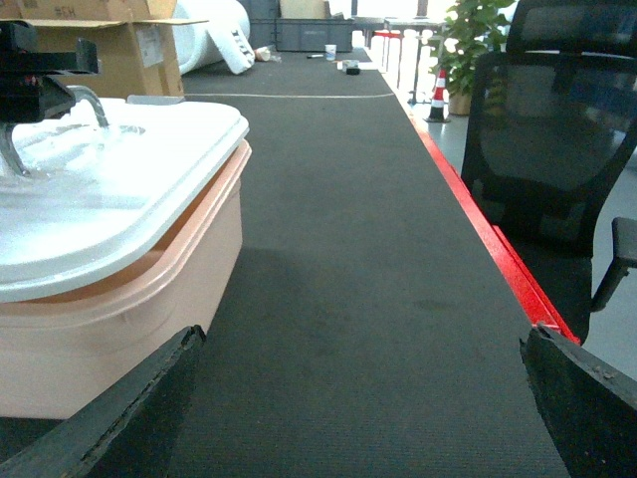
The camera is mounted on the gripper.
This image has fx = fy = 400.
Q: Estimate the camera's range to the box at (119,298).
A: It's 218 mm away.
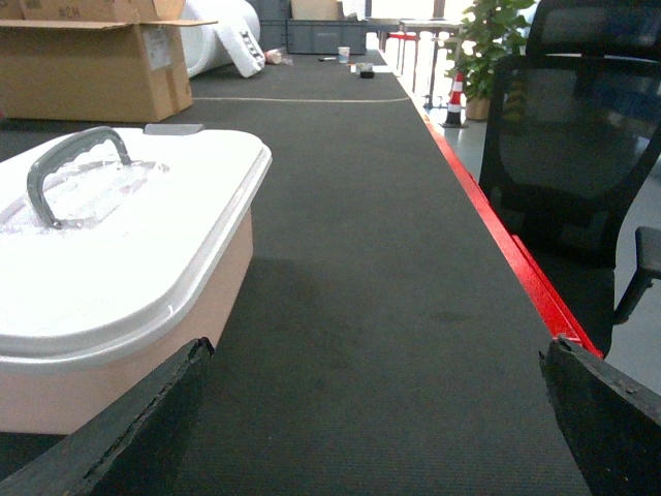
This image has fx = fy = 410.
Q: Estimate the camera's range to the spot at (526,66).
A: It's 1215 mm away.
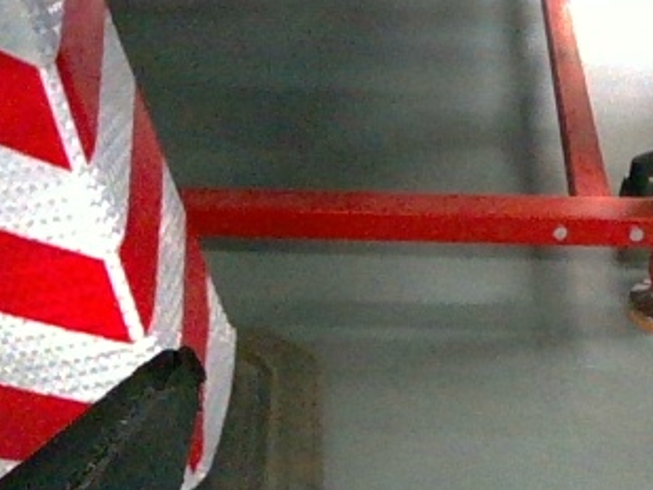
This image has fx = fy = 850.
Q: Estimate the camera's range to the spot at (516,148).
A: It's 1291 mm away.
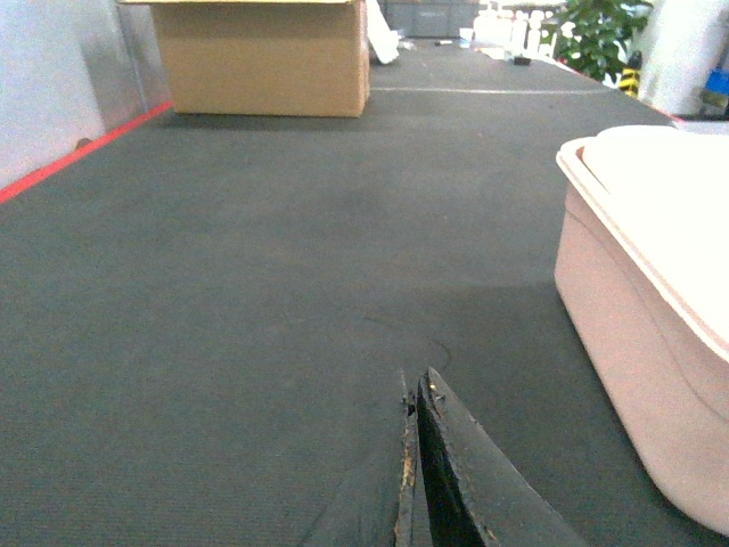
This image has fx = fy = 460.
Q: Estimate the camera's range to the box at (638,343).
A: It's 294 mm away.
